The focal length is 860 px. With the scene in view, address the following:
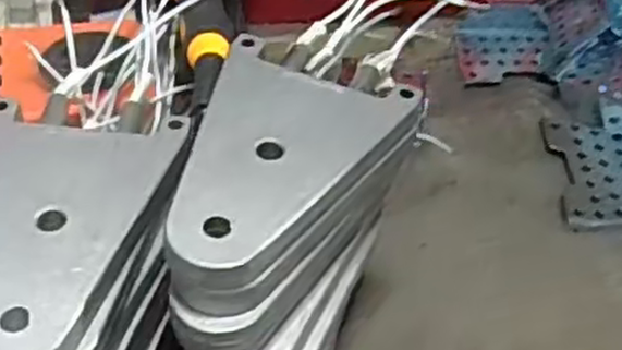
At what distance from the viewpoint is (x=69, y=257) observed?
0.248 metres

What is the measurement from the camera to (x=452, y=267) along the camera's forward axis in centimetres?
39.0

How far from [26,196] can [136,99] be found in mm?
61

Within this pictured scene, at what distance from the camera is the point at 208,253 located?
238 millimetres

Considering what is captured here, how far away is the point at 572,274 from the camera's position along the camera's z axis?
391 mm

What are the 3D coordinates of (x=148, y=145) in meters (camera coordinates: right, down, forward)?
(-0.054, -0.010, 0.287)

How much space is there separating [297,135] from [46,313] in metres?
0.094

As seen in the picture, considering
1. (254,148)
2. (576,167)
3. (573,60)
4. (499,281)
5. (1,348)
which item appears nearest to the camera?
(1,348)

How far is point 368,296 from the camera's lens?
377mm

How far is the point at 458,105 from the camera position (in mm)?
466

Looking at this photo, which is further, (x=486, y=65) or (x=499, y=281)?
(x=486, y=65)

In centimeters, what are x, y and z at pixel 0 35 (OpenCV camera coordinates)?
(-13.5, -6.0, 36.8)

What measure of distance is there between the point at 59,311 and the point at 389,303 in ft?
0.572

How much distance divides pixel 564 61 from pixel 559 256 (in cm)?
13.2

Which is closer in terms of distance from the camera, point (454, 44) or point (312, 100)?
point (312, 100)

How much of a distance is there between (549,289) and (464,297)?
0.128 ft

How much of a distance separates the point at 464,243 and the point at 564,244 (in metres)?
0.047

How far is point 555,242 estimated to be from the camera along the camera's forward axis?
1.322ft

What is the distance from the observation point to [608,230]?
1.347 ft

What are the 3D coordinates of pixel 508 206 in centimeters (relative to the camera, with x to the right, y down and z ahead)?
(9.4, 1.5, 41.6)

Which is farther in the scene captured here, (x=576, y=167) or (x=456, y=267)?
(x=576, y=167)

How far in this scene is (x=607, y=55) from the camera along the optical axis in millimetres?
475

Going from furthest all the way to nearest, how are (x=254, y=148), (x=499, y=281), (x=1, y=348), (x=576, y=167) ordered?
(x=576, y=167)
(x=499, y=281)
(x=254, y=148)
(x=1, y=348)
